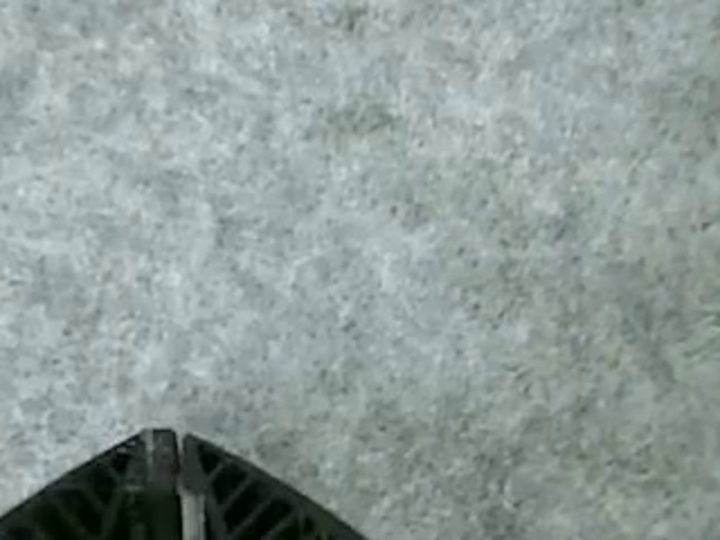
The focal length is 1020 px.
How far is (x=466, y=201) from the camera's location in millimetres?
138

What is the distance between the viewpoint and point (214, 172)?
133mm

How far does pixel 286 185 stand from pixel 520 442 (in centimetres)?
4.6

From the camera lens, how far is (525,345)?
139mm

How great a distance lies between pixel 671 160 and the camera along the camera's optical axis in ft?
0.464

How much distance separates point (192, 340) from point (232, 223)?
16 millimetres

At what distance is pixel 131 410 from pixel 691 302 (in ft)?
0.245

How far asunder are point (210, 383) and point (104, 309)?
0.056ft

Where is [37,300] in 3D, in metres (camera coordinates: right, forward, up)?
(-0.042, 0.129, -0.004)

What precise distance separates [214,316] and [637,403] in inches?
2.23

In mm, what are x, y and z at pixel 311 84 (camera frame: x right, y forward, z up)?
(-6, 135, 24)

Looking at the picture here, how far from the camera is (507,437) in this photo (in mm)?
139

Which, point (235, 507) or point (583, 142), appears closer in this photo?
point (235, 507)

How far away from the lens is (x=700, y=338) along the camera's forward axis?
0.142m

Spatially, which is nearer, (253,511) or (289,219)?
(253,511)

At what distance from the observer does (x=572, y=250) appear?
0.139m

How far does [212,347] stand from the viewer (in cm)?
13.2

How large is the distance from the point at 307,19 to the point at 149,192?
0.031 meters

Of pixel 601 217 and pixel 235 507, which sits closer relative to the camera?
pixel 235 507

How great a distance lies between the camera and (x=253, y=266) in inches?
5.25

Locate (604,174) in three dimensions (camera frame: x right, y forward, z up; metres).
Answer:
(0.031, 0.140, 0.012)
